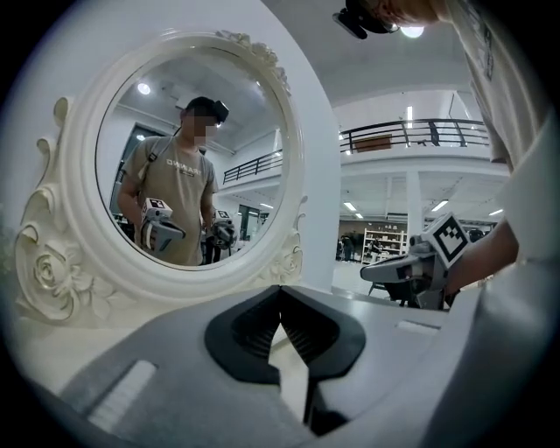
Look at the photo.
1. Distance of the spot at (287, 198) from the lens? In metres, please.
approx. 0.399m
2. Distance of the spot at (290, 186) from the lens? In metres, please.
approx. 0.407m
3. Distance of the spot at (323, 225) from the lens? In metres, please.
approx. 0.698m
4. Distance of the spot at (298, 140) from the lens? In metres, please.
approx. 0.409m
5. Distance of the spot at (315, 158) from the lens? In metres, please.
approx. 0.596m
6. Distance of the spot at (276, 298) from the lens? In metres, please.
approx. 0.096m
